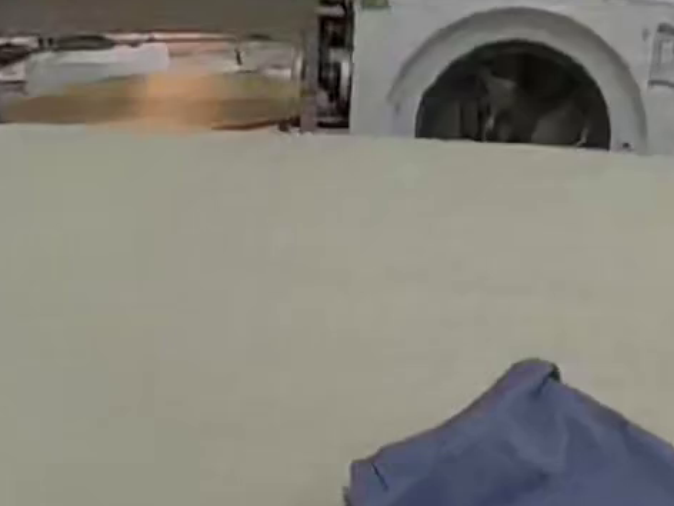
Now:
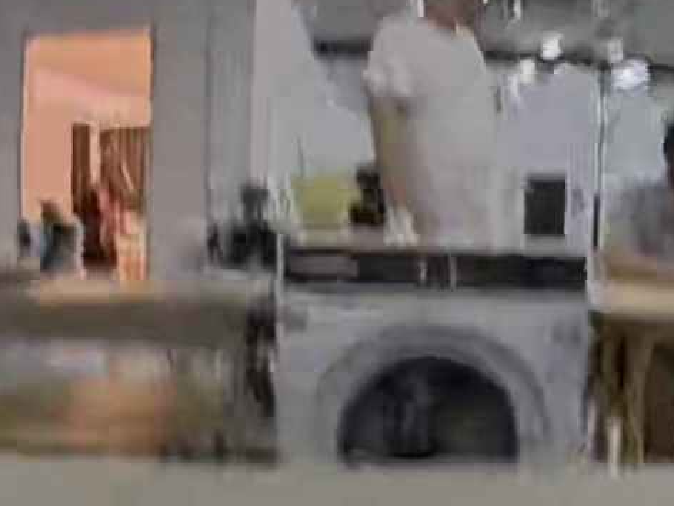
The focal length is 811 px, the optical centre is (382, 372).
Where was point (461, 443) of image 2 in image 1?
[546, 142]
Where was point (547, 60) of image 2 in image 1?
out of view
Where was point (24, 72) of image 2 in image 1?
out of view
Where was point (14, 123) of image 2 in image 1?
out of view
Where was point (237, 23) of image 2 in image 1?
out of view
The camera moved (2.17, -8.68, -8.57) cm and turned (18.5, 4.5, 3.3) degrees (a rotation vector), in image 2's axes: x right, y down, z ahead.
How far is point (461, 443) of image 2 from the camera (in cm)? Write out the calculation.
Match in image 1: (546, 142)
Lens distortion: too large to triangulate
Depth: about 157.5 cm
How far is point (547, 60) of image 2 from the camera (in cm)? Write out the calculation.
Match in image 1: out of view, so can't triangulate
Depth: about 859.4 cm
